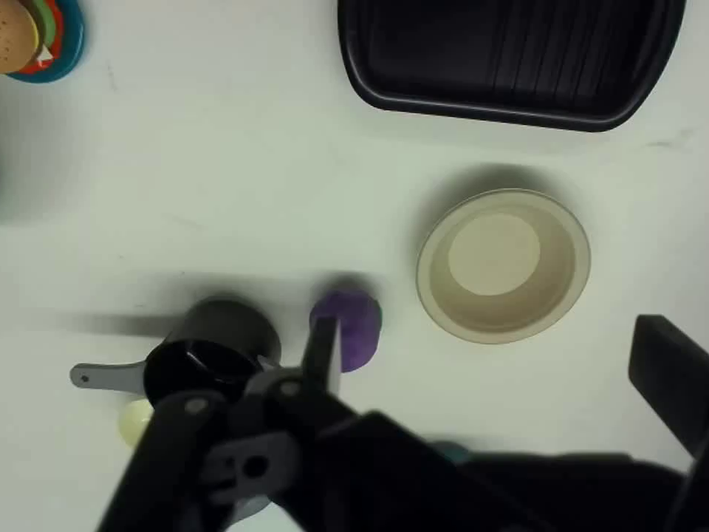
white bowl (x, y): (501, 252)
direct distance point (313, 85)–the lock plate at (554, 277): Can't see any lock plate
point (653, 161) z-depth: 0.47 m
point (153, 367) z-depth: 0.51 m
